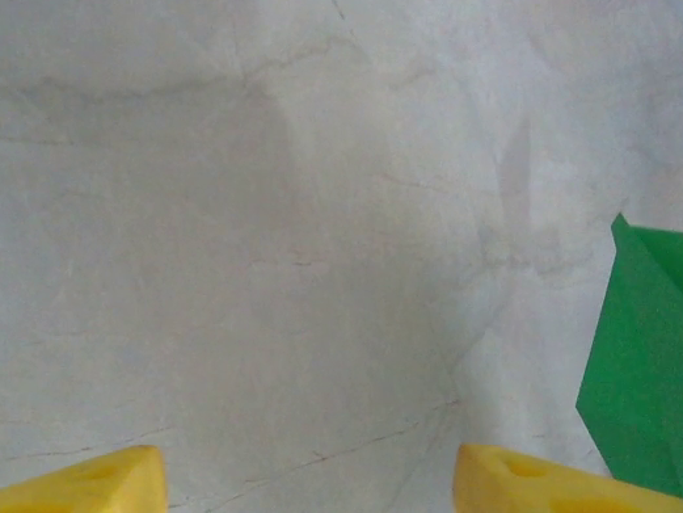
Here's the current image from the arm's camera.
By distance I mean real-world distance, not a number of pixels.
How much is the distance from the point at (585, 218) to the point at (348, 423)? 10.9 in
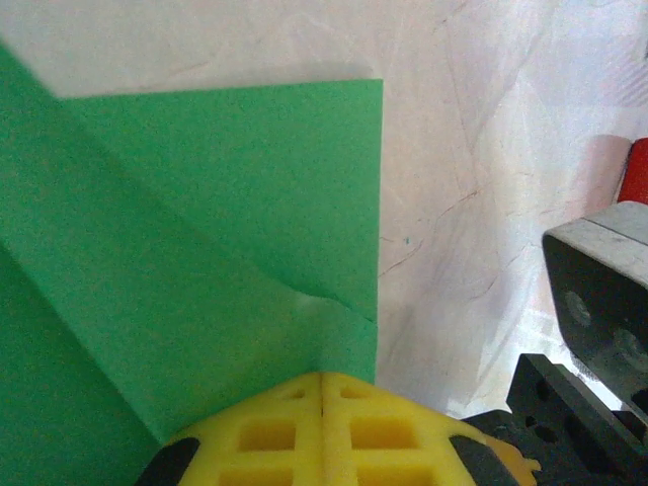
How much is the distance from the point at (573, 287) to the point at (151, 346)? 4.0 in
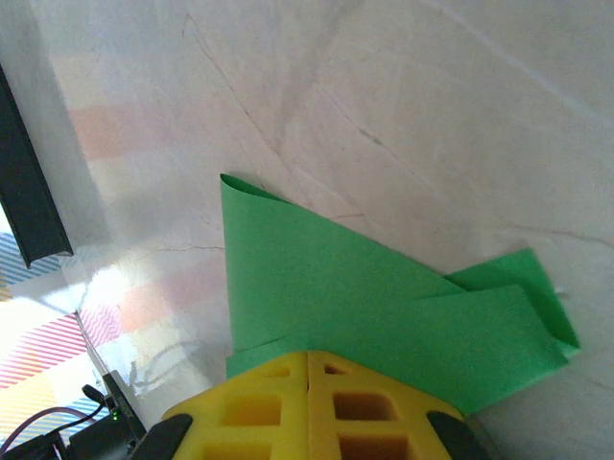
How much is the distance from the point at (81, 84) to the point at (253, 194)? 5.6 in
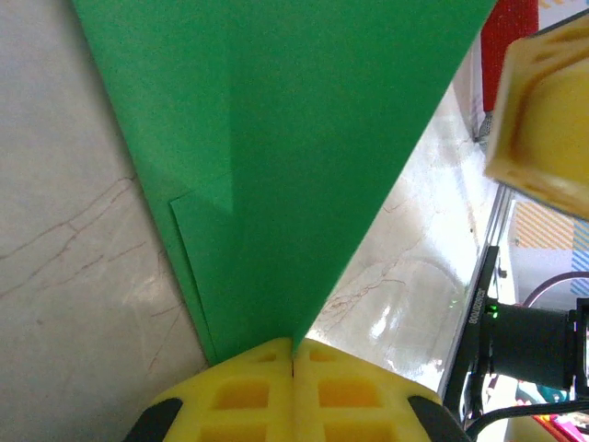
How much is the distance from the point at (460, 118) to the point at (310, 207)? 9.2 in
